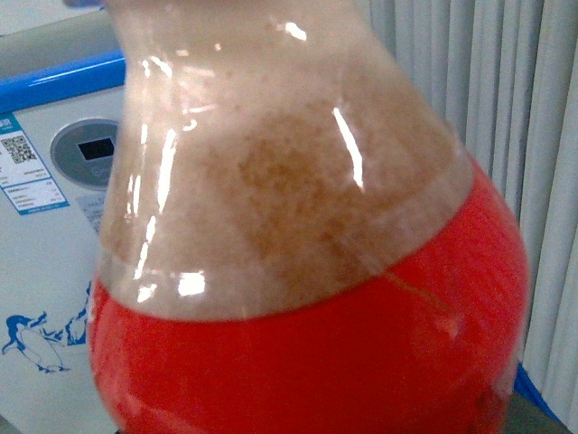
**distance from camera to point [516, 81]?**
42.4 centimetres

